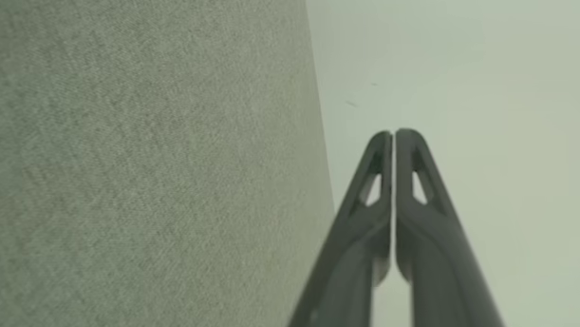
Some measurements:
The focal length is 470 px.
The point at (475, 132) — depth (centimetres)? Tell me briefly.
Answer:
The depth is 62.7 centimetres.
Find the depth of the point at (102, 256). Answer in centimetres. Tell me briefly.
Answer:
Depth: 21.3 centimetres.
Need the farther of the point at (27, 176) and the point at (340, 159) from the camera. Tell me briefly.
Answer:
The point at (340, 159), by depth.
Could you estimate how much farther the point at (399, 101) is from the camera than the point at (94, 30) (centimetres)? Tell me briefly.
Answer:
By about 43.2 centimetres.
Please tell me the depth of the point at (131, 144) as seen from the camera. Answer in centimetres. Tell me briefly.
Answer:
Its depth is about 22.7 centimetres.
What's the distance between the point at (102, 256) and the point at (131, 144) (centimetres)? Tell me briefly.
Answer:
The distance is about 5.0 centimetres.
